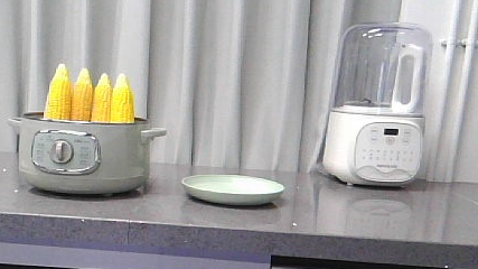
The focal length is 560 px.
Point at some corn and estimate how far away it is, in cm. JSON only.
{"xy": [56, 110], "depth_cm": 107.7}
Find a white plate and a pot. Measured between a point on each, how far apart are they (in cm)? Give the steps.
White plate: at (258, 194), depth ≈ 98.3 cm
Pot: at (66, 156), depth ≈ 94.9 cm
Difference in the image plane ≈ 33.3 cm
Depth difference = 98.3 - 94.9 = 3.4 cm
Distance = sqrt(difference in the image plane^2 + depth difference^2) = sqrt(33.3^2 + 3.4^2) = 33.5 cm
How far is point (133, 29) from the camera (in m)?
1.417
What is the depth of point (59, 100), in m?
1.079
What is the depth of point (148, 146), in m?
1.060
